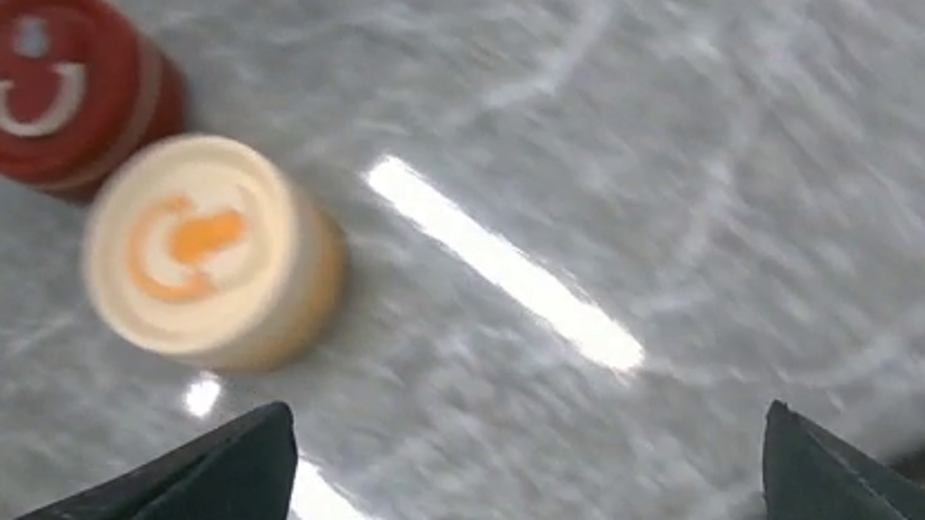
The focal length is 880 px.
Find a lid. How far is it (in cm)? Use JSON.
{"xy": [194, 245], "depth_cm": 44.0}
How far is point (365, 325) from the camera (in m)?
0.490
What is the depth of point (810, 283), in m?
0.456
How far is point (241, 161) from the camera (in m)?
0.448
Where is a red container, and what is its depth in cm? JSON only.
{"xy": [56, 87], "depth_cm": 47.8}
